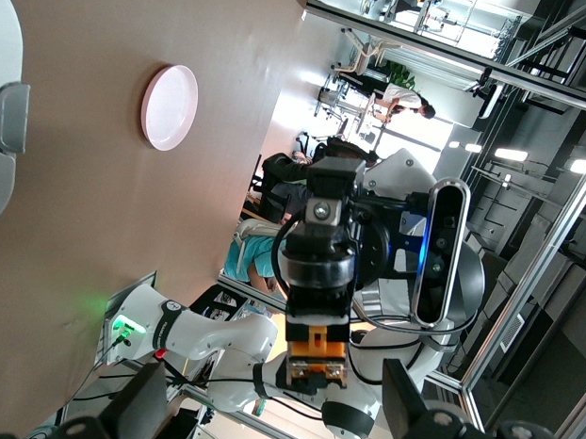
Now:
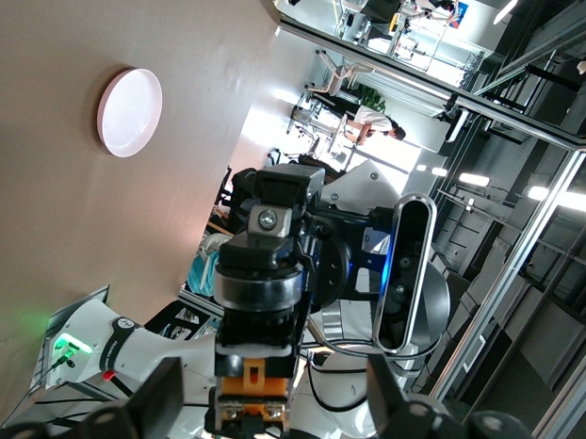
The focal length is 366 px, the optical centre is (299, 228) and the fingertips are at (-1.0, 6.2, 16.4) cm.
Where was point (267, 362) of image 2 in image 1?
[328, 329]
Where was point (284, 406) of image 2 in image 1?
[343, 365]
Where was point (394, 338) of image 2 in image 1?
[432, 312]
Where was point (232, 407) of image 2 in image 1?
[299, 366]
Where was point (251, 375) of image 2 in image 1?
[315, 340]
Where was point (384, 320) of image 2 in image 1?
[422, 297]
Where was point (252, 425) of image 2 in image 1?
[317, 380]
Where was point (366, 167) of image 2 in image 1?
[402, 154]
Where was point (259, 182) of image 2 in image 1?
[311, 177]
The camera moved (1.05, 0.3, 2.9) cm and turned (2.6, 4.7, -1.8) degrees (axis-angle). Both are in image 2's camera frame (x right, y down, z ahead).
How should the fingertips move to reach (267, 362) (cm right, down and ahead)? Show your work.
Match in image 1: (328, 329)
Lens distortion: small
Without the rotation = (328, 329) rotated by (-2.6, -4.7, 1.8) degrees = (295, 347)
Disparity in x = 295 - 267 = 28 px
Pixels from centre = 295 - 299 = -4 px
Depth = (focal length * move right - pixels from centre * move ahead) / disparity = (366 * 1.05 - (-4) * 2.9) / 28 = (384.3 - (-11.6)) / 28 = 395.9 / 28 = 14.1 cm
Right of the camera = (x - centre x) * depth / focal length = (267 - 299) * 14.1 / 366 = -1.2 cm
Down from the camera = (y - centre y) * depth / focal length = (362 - 228) * 14.1 / 366 = 5.2 cm
Offset = (right, down, depth) - fingertips = (-1.2, 5.2, 14.1) - (-1.0, 6.2, 16.4) = (-0.2, -1.0, -2.3) cm
Between the fingers? maybe
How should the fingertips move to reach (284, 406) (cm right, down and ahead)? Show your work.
Match in image 1: (343, 365)
Lens distortion: small
Without the rotation = (343, 365) rotated by (-2.6, -4.7, 1.8) degrees = (309, 384)
Disparity in x = 309 - 284 = 25 px
Pixels from centre = 309 - 299 = 10 px
Depth = (focal length * move right - pixels from centre * move ahead) / disparity = (366 * 1.05 - 10 * 2.9) / 25 = (384.3 - 29) / 25 = 355.3 / 25 = 14.2 cm
Right of the camera = (x - centre x) * depth / focal length = (284 - 299) * 14.2 / 366 = -0.6 cm
Down from the camera = (y - centre y) * depth / focal length = (406 - 228) * 14.2 / 366 = 6.9 cm
Offset = (right, down, depth) - fingertips = (-0.6, 6.9, 14.2) - (-1.0, 6.2, 16.4) = (0.4, 0.7, -2.2) cm
Between the fingers? yes
